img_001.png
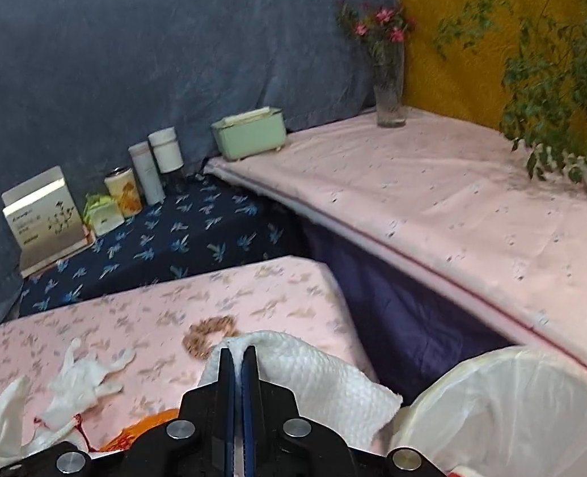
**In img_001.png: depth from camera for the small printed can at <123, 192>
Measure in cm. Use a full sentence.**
In camera coordinates, the small printed can at <123, 192> has a depth of 92.3 cm.

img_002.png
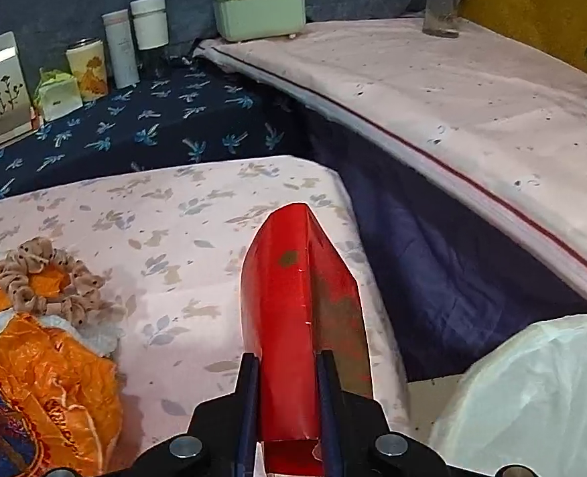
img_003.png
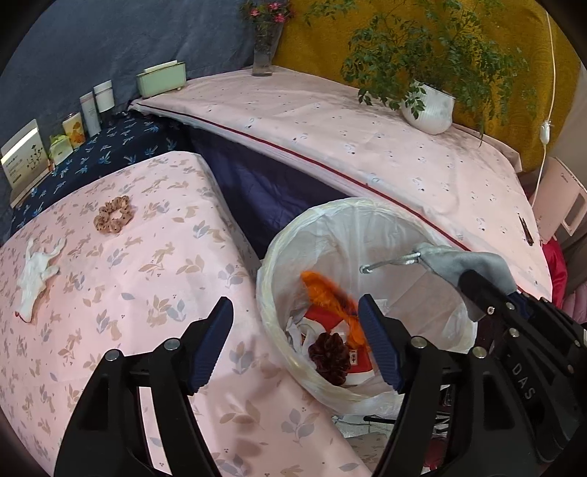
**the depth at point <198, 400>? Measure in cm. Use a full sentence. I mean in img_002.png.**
From the lens, point <198, 400> is about 23.3 cm away.

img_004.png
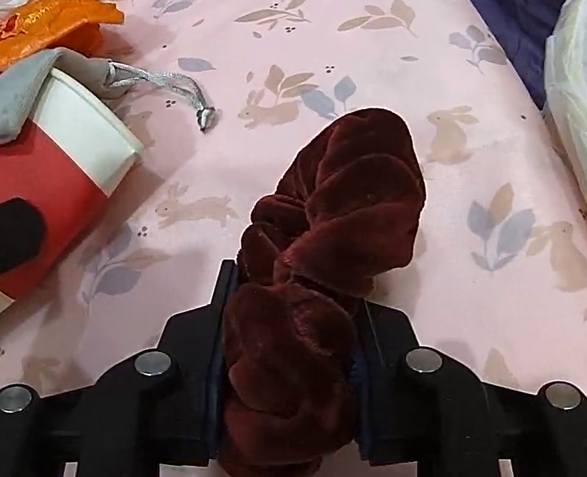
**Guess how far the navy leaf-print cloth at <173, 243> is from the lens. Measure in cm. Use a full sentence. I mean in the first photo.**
The navy leaf-print cloth at <173, 243> is at a depth of 75.5 cm.

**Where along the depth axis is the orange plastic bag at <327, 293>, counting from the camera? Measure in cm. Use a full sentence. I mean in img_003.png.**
The orange plastic bag at <327, 293> lies at roughly 36.3 cm from the camera.

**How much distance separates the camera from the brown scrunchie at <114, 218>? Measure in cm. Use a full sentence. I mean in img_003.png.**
The brown scrunchie at <114, 218> has a depth from the camera of 24.2 cm.

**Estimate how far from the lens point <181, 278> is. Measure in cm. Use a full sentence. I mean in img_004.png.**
The depth of point <181, 278> is 14.4 cm.

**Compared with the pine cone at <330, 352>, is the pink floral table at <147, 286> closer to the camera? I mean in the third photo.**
yep

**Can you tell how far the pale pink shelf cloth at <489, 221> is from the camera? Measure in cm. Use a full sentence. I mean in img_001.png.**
From the lens, the pale pink shelf cloth at <489, 221> is about 49.3 cm away.

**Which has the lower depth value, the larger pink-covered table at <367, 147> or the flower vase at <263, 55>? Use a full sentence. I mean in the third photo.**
Of the flower vase at <263, 55> and the larger pink-covered table at <367, 147>, the one nearer the lens is the larger pink-covered table.

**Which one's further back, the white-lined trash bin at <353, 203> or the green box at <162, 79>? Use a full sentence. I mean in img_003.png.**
From the camera's viewpoint, the farther of the white-lined trash bin at <353, 203> and the green box at <162, 79> is the green box.

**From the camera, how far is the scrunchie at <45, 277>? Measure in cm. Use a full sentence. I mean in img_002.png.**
From where the picture was taken, the scrunchie at <45, 277> is about 24.2 cm away.

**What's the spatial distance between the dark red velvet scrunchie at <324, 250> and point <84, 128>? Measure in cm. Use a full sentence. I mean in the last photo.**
A straight line from the dark red velvet scrunchie at <324, 250> to point <84, 128> would be 9.0 cm long.

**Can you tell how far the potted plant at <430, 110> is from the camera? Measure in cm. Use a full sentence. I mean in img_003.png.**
The distance between the lens and the potted plant at <430, 110> is 45.1 cm.

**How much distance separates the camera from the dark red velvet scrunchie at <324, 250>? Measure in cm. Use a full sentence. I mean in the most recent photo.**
In camera coordinates, the dark red velvet scrunchie at <324, 250> has a depth of 9.4 cm.

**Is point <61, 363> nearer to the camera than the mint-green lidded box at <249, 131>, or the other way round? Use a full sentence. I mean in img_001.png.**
Depth-wise, of the mint-green lidded box at <249, 131> and point <61, 363>, the nearer is point <61, 363>.

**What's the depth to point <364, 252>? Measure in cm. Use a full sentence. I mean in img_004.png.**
Looking through the camera, point <364, 252> is about 9.4 cm away.

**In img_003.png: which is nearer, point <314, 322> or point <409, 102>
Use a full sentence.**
Out of point <314, 322> and point <409, 102>, closest to the camera is point <314, 322>.

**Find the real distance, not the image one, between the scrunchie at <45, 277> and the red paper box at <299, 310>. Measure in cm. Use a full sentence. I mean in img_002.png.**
Going straight from the scrunchie at <45, 277> to the red paper box at <299, 310> covers 20.4 cm.

